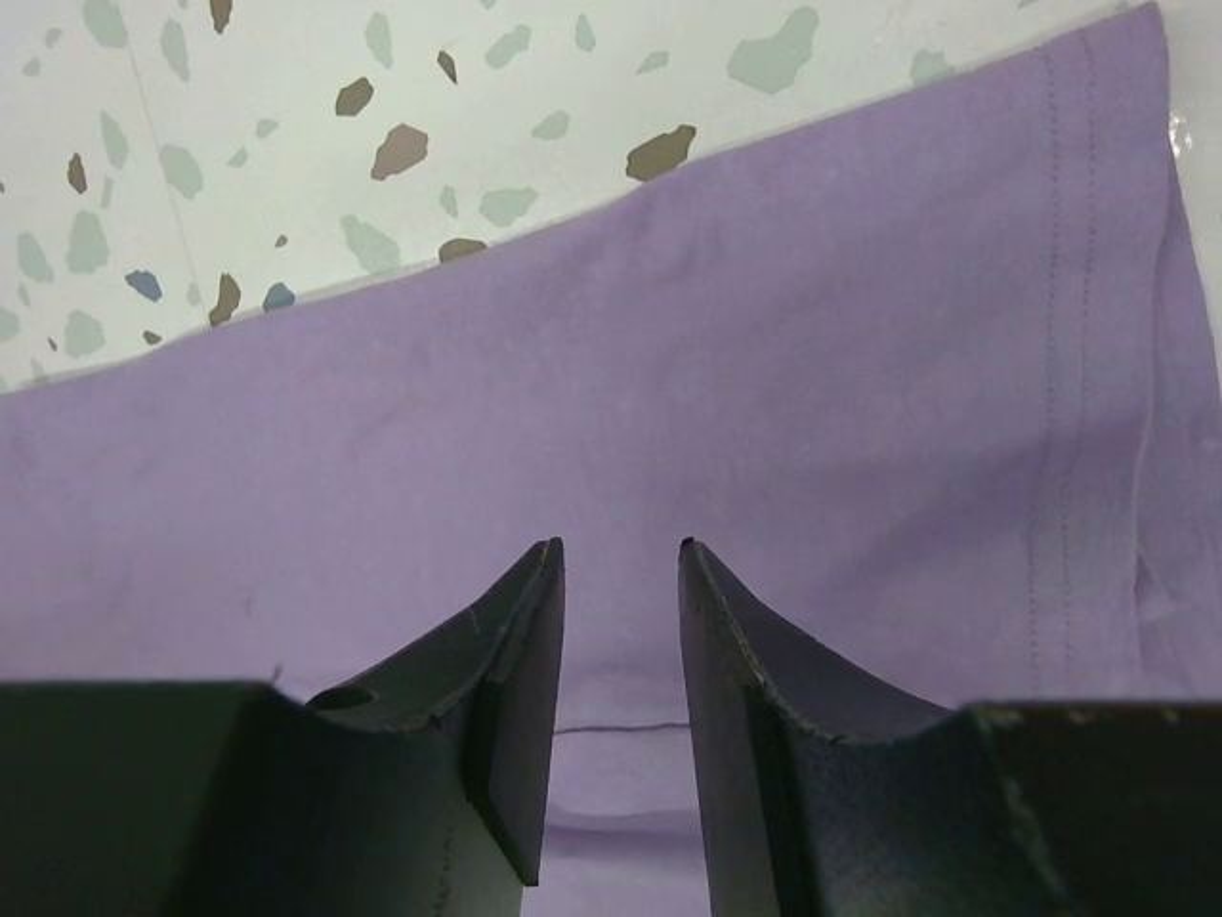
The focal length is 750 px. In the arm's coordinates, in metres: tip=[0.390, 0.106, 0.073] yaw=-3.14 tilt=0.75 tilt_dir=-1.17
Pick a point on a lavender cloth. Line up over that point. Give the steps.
Lavender cloth: pixel (884, 352)
Spot straight below the gripper: (698, 494)
Error right in the image: about 0.046 m
Error up in the image: about 0.040 m
Image right, in the arm's axes = (cos(yaw), sin(yaw)) = (cos(-3.14), sin(-3.14)) = (-1.000, -0.002)
Image up, in the arm's axes = (-sin(yaw), cos(yaw)) = (0.002, -1.000)
Move = error right * image right + error up * image up = 0.046 * (-1.000, -0.002) + 0.040 * (0.002, -1.000) = (-0.046, -0.040) m
Goal = tip + move = (0.390, 0.106) + (-0.046, -0.040) = (0.344, 0.066) m
Distance to move = sqrt((-0.046)^2 + (-0.040)^2) = 0.061 m
Already lined up (within 0.02 m)? 0.061 >= 0.02, so no
